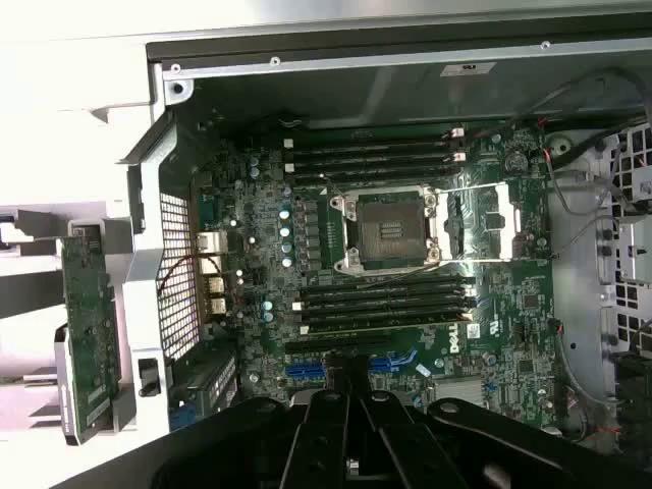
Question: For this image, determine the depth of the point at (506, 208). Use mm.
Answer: 305mm

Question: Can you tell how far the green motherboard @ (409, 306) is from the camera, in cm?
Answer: 35.2cm

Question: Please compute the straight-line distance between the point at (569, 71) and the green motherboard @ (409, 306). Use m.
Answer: 0.207m

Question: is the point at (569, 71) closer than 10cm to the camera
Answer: no

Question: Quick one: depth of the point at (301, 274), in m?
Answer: 0.351m

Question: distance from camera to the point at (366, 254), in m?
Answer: 0.350m

